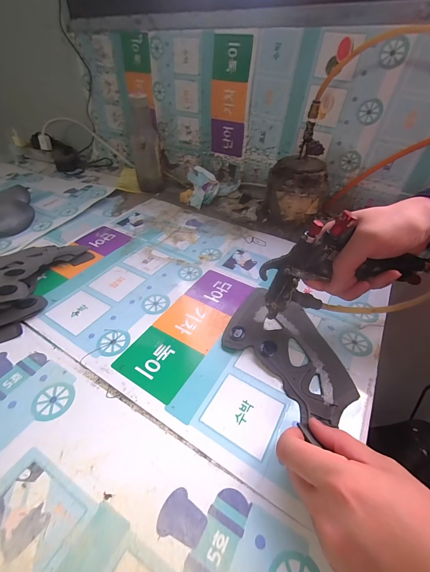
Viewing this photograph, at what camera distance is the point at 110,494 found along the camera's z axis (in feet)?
0.708

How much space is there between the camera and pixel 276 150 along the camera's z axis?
591 mm

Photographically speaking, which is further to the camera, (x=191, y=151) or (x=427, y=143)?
(x=191, y=151)

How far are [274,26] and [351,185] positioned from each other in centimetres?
32.2

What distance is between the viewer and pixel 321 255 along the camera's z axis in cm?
26.9

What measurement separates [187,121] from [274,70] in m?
0.239

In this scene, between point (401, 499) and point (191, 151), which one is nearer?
point (401, 499)

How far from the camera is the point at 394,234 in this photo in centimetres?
23.6

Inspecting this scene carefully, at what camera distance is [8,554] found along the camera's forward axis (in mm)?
189

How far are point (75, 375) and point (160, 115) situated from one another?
67.9 centimetres

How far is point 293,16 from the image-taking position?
454 mm

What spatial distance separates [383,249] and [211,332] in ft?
0.695

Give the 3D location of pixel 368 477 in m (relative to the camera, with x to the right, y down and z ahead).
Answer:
(0.100, 0.125, 0.169)

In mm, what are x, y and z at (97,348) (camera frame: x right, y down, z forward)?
(-144, 78, 322)

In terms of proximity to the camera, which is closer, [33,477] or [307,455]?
[307,455]

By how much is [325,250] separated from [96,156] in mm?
897

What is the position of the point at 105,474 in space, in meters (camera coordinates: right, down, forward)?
(-0.095, 0.164, 0.227)

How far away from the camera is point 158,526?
20.2cm

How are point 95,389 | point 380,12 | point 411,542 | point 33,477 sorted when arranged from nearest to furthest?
point 411,542, point 33,477, point 95,389, point 380,12

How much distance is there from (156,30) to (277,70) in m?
0.306

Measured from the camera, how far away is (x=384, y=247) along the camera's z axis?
241mm

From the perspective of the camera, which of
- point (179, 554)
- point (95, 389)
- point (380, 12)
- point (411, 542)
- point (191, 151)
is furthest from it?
point (191, 151)

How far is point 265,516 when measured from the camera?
0.679ft
